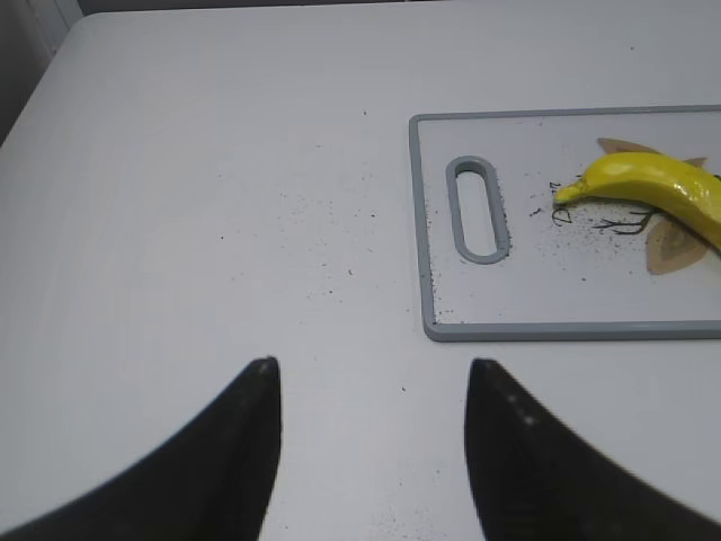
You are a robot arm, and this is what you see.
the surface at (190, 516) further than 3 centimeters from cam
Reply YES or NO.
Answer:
YES
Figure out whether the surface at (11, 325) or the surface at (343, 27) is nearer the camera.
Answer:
the surface at (11, 325)
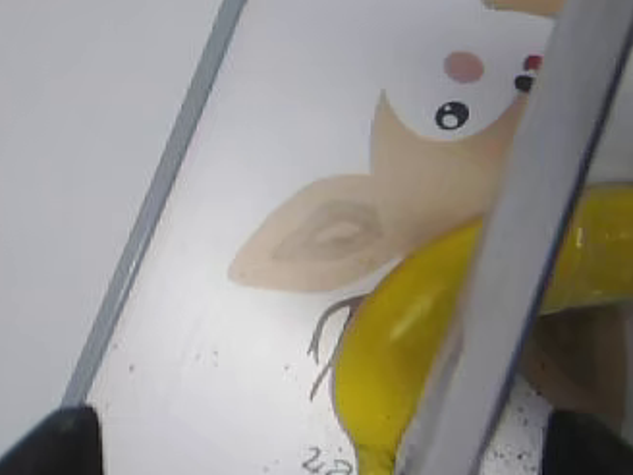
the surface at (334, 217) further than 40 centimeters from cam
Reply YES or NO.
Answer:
NO
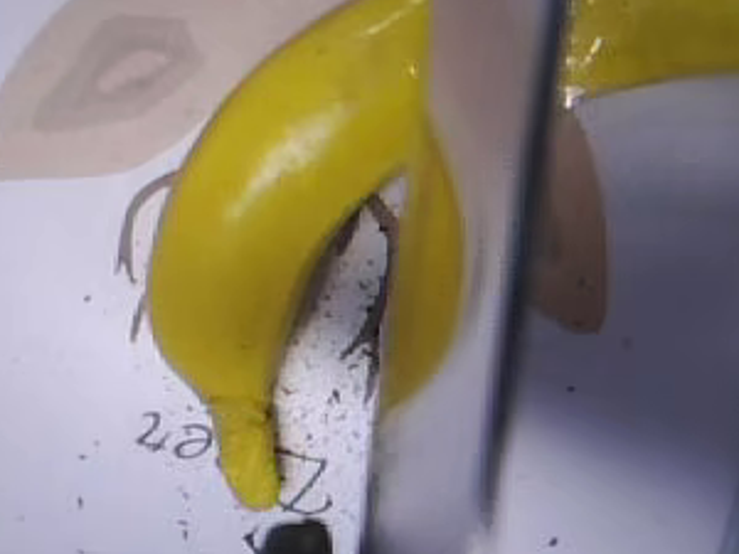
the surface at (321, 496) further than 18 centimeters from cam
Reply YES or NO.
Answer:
YES
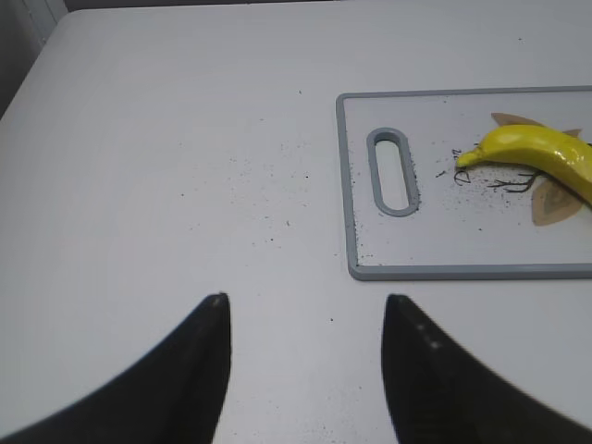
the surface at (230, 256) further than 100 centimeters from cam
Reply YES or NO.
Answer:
NO
